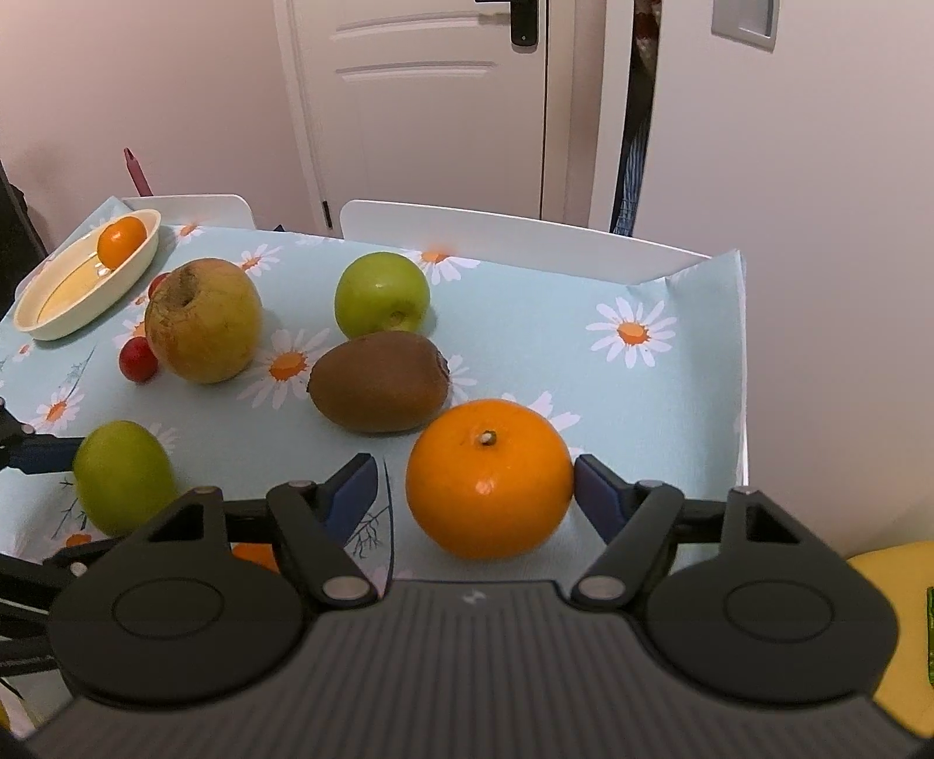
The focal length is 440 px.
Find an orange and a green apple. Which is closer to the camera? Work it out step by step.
Orange: pixel (491, 473), depth ≈ 11.9 cm
Green apple: pixel (380, 293), depth ≈ 21.6 cm
Comparison: 11.9 < 21.6
Answer: orange
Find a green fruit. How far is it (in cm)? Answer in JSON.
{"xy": [124, 480], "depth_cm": 13.5}
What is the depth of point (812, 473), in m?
0.434
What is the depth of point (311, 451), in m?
0.200
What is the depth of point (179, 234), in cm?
37.8
